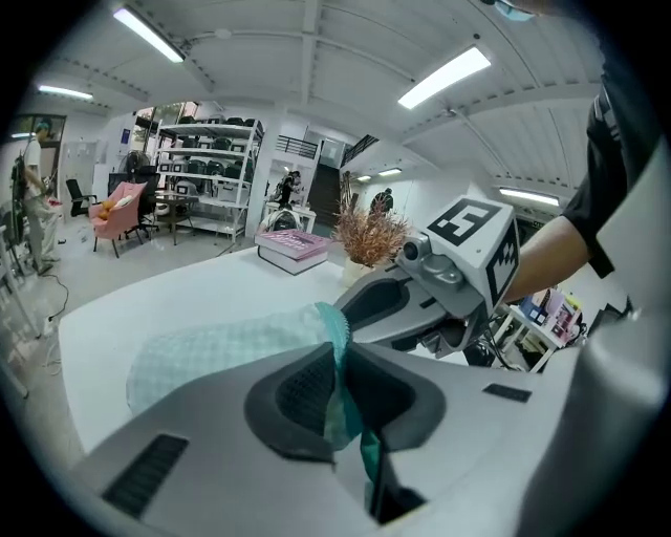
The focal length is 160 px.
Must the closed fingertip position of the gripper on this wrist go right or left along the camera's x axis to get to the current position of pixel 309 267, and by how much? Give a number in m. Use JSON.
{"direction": "left", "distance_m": 0.098}

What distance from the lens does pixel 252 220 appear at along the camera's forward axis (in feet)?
8.800

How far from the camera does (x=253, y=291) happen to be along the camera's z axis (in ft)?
1.072

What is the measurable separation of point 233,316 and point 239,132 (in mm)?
3023

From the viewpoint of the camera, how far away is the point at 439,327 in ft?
0.435

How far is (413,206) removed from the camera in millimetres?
3740

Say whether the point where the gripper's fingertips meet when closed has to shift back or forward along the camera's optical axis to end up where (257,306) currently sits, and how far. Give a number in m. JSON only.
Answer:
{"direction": "forward", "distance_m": 0.176}

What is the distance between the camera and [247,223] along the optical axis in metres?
2.672

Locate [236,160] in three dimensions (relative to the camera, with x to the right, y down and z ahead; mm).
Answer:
(-1761, -1877, 2189)

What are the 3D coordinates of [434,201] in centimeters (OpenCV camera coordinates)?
(223.8, -150.7, 313.1)

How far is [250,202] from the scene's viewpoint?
2535 mm

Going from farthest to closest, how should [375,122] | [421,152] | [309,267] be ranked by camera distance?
[421,152] → [375,122] → [309,267]

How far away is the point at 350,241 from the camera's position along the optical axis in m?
0.434

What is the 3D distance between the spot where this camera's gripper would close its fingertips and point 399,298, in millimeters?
79

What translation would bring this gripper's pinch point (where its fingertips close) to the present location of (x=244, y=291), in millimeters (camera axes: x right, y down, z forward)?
(-209, -2, 205)

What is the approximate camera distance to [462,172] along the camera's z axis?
7.999 ft

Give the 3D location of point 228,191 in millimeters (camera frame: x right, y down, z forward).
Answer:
(-1726, -1213, 2078)

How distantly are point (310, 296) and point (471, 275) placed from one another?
13.13 inches

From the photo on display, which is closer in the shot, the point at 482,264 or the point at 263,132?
the point at 482,264

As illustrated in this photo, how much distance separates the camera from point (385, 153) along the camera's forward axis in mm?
3691

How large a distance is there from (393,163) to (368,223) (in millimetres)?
4956

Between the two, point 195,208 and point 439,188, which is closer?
point 195,208

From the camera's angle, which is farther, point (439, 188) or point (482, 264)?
point (439, 188)

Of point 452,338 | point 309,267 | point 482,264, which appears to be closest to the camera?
point 482,264

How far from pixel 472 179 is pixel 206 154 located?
4904 mm

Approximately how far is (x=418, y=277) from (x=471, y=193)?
3.733 meters

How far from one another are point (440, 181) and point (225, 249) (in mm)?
4452
